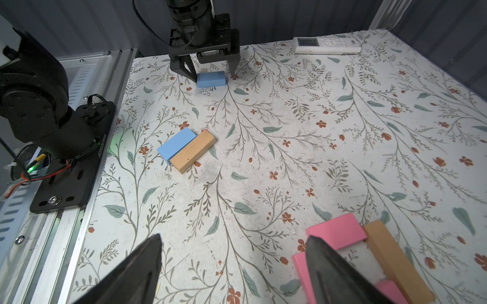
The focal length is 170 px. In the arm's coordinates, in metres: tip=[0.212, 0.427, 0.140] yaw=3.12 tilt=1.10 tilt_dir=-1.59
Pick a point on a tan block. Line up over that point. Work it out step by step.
Tan block: pixel (389, 257)
Spot straight below the gripper: (235, 265)
Error right in the image ≈ 0.170 m
Error up in the image ≈ 0.007 m
Image right, in the arm's axes = (cos(yaw), sin(yaw)) = (cos(3.12), sin(3.12)) = (-1.000, 0.022)
Image up, in the arm's axes = (-sin(yaw), cos(yaw)) = (-0.022, -1.000)
Move = error right × image right + error up × image up = 0.170 × (-1.000, 0.022) + 0.007 × (-0.022, -1.000) = (-0.170, -0.003) m
New position = tip + move = (0.212, 0.427) + (-0.170, -0.003) = (0.042, 0.424) m
Distance to move = √((-0.170)² + (-0.003)²) = 0.170 m
Lined up to begin with (within 0.02 m)? 0.170 ≥ 0.02, so no
